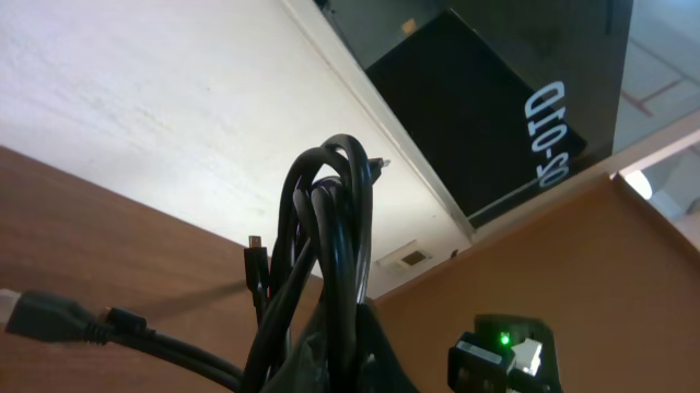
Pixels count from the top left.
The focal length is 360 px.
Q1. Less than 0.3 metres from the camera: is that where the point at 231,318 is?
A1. No

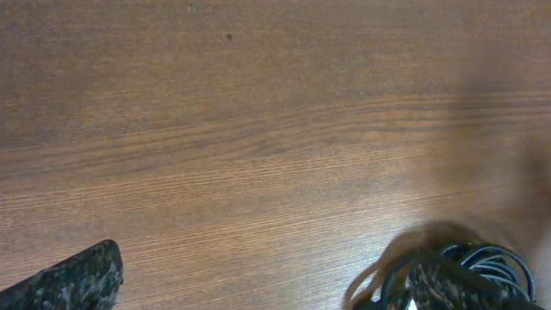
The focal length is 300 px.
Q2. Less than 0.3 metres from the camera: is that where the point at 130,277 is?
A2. Yes

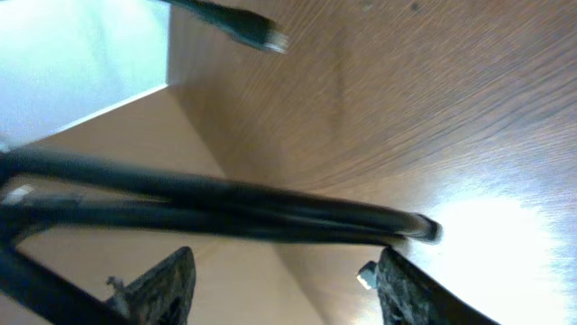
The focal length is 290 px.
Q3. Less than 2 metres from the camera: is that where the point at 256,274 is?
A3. Yes

